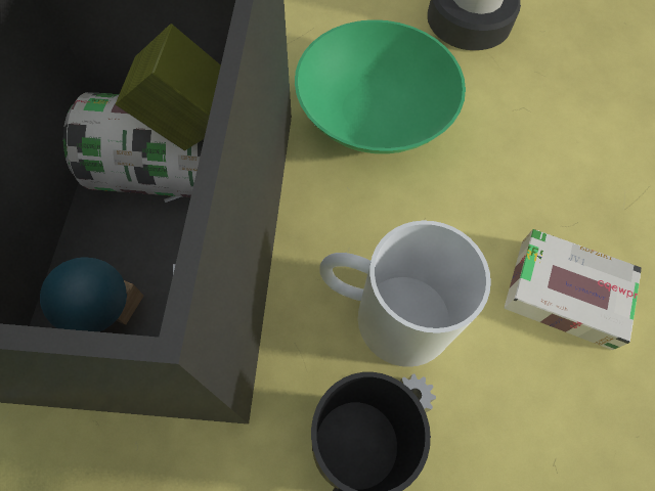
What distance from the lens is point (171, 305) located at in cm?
19.6

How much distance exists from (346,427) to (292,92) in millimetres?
338

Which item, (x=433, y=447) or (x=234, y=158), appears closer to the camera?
(x=234, y=158)

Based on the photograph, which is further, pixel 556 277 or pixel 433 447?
pixel 556 277

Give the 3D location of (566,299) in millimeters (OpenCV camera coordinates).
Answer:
(195, 44, 407)

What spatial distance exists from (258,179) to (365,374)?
145 mm

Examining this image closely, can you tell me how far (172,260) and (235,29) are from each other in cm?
23.6

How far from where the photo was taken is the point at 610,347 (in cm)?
41.3

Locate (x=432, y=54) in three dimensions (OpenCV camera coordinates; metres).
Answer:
(0.107, -0.195, 0.509)

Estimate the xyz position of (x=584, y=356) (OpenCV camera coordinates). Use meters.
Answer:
(0.214, 0.092, 0.414)

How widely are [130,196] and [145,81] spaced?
166 millimetres

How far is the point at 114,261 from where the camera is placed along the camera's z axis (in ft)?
1.436

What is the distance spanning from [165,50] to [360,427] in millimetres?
305

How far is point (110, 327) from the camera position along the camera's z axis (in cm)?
41.2

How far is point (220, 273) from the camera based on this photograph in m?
0.245

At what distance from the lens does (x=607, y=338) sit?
1.318 feet

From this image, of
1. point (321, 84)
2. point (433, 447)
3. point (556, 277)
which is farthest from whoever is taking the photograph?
point (321, 84)

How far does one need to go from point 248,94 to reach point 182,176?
149 mm

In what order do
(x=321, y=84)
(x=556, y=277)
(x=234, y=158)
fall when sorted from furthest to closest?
1. (x=321, y=84)
2. (x=556, y=277)
3. (x=234, y=158)

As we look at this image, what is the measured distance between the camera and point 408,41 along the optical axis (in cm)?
51.7

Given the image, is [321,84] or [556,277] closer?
[556,277]

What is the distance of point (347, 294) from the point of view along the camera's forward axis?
0.404m

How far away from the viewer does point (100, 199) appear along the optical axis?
46.4 cm
